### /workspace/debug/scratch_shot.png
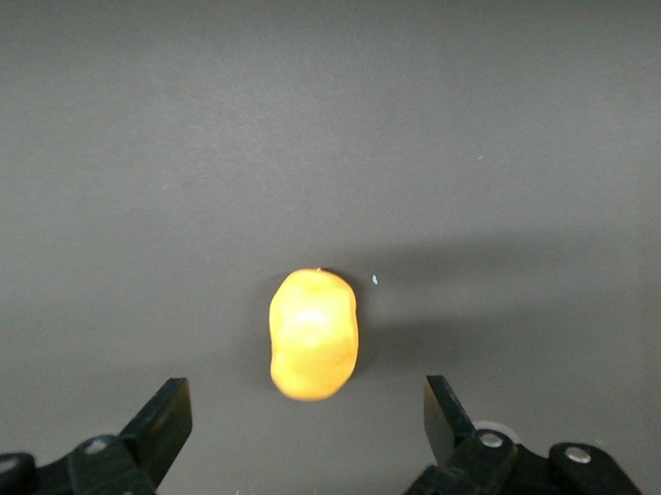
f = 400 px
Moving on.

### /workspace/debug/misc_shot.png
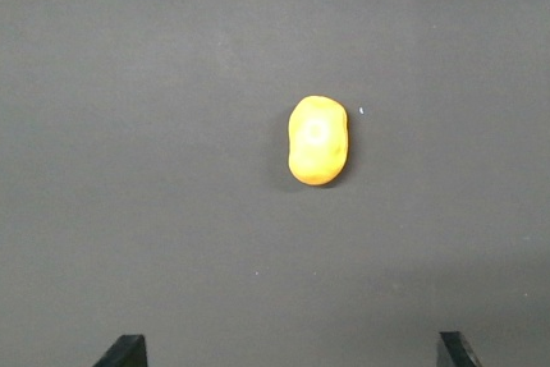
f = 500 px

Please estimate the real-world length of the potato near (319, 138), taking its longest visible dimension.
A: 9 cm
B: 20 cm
A
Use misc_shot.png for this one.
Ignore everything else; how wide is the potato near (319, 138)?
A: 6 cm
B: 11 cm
A
